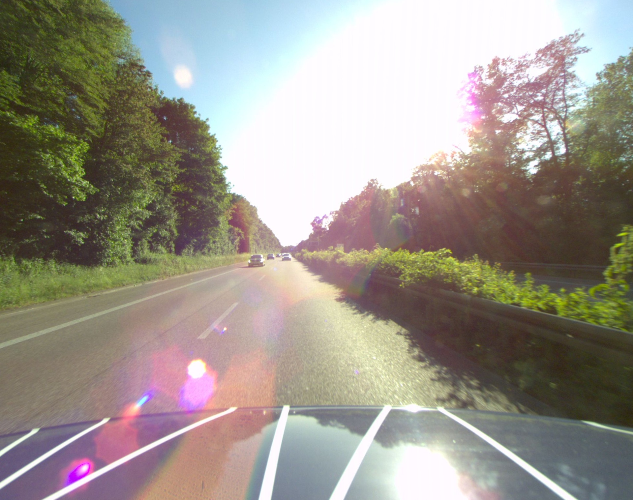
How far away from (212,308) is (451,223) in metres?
32.3

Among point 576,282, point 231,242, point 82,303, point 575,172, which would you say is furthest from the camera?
point 231,242

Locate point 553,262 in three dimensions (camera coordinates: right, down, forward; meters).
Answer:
(17.15, 0.93, 23.94)

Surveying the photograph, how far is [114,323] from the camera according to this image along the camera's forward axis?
7.19 metres

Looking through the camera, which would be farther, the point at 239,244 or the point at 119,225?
the point at 239,244

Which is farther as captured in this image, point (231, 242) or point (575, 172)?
point (231, 242)

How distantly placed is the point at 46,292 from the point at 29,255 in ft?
14.9

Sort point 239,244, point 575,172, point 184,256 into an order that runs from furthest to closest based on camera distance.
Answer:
point 239,244 > point 184,256 > point 575,172

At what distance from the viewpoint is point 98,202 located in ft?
53.1

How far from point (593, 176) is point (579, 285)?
21.0m

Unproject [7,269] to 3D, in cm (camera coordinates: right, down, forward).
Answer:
(-1254, 80, 1090)

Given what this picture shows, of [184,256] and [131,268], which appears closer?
[131,268]

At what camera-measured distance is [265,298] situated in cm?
1084

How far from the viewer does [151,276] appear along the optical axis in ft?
58.9

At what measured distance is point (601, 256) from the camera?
784 inches

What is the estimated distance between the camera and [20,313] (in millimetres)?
8282

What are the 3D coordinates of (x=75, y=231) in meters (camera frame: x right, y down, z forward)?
(-13.27, -0.99, 15.15)

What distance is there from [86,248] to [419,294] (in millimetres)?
18327

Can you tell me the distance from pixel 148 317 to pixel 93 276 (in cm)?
966

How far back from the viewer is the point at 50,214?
13889mm

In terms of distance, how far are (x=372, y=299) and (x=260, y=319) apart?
413cm

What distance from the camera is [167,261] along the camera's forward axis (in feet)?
83.1

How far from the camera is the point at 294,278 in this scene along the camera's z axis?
62.6 feet
